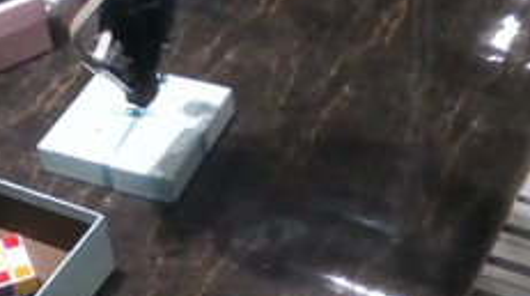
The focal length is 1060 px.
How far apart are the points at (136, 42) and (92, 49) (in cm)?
4.9
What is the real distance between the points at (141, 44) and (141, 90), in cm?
6.1
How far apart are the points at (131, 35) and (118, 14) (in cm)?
3.2
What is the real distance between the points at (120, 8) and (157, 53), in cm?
9.1
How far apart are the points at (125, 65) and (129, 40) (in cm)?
2.2
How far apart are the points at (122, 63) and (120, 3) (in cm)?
5.6
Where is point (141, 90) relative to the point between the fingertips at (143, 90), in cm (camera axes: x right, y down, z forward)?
0.1, 0.4, -2.3
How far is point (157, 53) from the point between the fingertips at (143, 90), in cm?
4.6
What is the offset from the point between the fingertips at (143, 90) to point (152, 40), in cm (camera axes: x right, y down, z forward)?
1.4, -3.7, -4.6
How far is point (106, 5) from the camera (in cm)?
86.2
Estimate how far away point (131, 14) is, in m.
0.881
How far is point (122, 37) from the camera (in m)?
0.887
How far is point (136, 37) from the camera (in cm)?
90.3
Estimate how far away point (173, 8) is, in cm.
94.5
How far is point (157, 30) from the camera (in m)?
0.923
